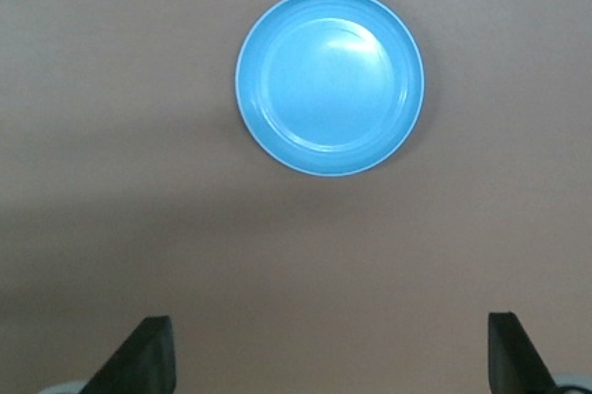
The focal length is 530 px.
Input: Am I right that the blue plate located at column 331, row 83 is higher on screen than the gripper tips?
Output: yes
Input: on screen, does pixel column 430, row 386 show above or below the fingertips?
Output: below
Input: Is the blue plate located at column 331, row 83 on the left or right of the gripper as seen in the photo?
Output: left
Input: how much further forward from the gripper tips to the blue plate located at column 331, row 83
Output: roughly 42.3 cm
